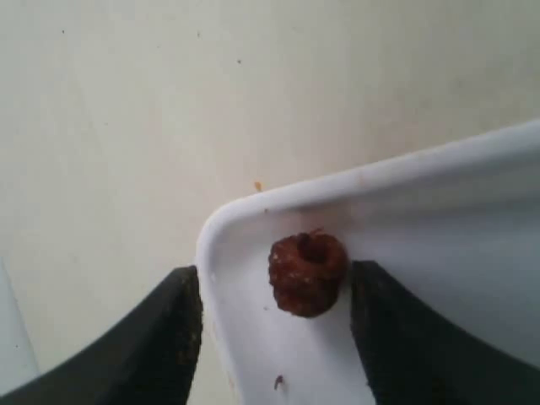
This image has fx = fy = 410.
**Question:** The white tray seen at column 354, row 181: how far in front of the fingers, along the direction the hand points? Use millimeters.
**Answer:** 11

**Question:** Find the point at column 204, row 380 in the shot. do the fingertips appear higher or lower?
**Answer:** higher

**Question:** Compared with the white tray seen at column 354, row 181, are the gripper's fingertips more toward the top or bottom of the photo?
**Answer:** bottom

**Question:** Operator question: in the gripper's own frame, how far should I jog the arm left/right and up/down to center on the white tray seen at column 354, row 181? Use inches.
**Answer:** right: 0.9, then up: 1.2

